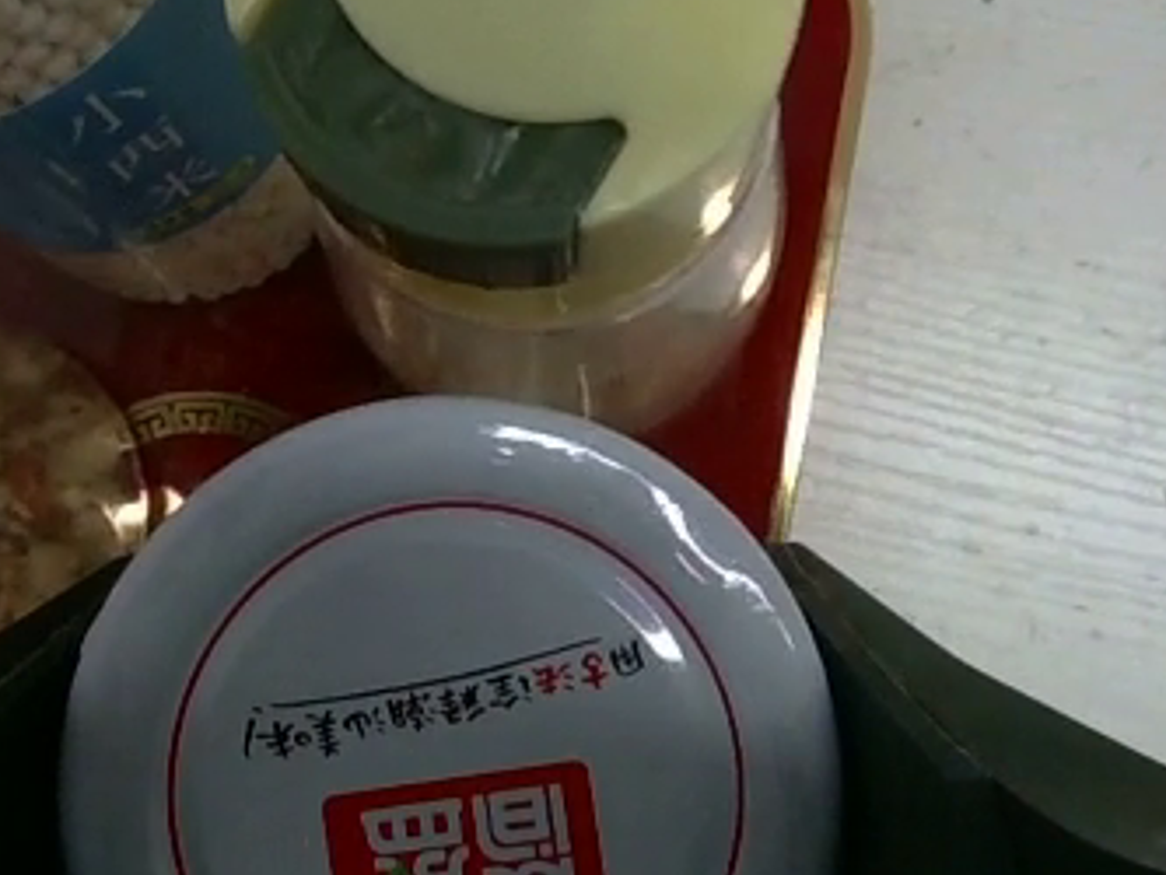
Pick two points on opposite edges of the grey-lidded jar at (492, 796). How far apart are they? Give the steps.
True size ≈ 6.0 cm
Opposite edges: (61, 796), (838, 796)
Apparent size = 838 - 61 = 777 px
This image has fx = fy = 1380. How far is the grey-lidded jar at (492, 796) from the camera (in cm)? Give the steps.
Depth = focal length * true size / apparent size = 1380 * 6.0 / 777 = 10.7 cm
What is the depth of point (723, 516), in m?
0.112
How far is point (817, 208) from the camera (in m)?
0.195
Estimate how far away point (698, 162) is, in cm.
10.5
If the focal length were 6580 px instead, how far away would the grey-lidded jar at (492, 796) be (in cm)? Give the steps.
Depth = focal length * true size / apparent size = 6580 * 6.0 / 777 = 50.8 cm
